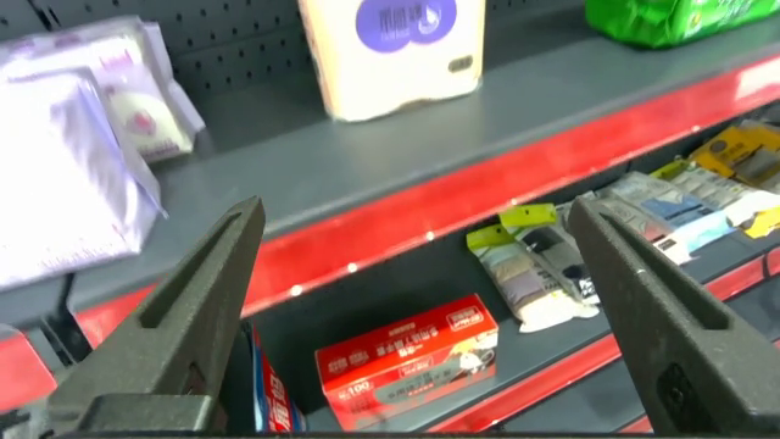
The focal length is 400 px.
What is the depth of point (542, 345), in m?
0.626
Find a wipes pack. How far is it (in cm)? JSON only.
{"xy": [79, 188], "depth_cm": 23.5}
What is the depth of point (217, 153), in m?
0.370
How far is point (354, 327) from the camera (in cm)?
70.7
